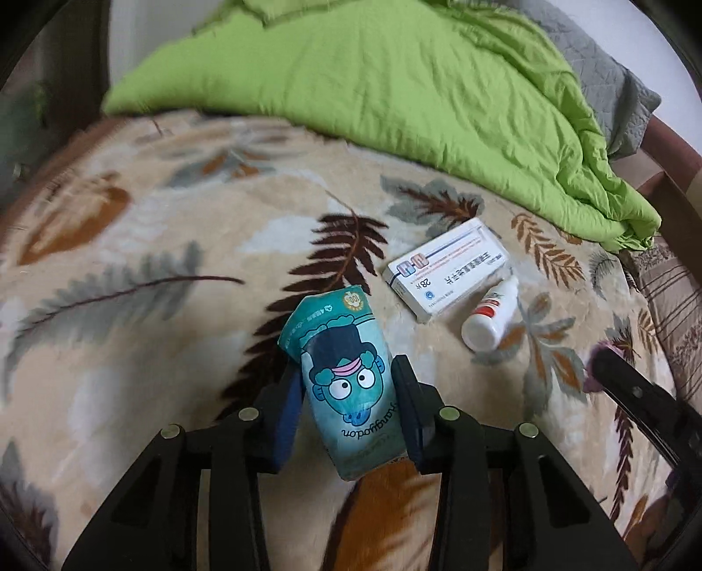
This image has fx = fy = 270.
- Compute the depth of the surface at [532, 159] in camera coordinates. In millimeters, please.
- about 388 mm
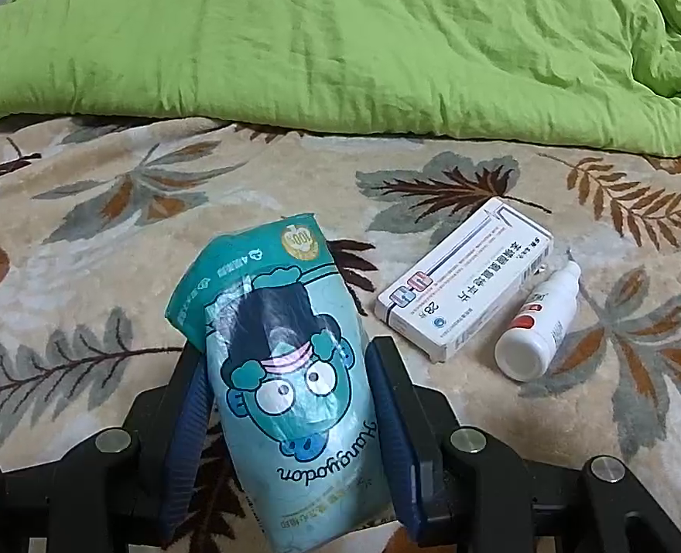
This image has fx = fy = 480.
- Compute the depth of the surface at [242, 407] in camera coordinates. In millimeters, please.
- about 100 mm
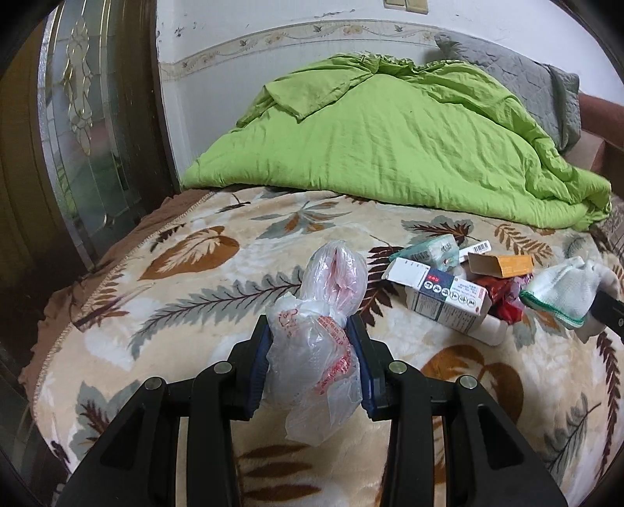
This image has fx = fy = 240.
- Compute the depth of the surface at [140, 300] in camera coordinates. In millimeters, please.
- about 257 mm
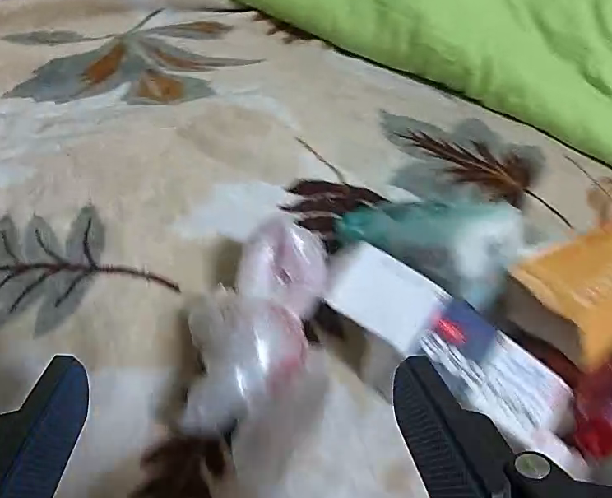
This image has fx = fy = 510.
- Compute the depth of the surface at [416, 388] in camera coordinates. In millimeters, please.
- about 104 mm
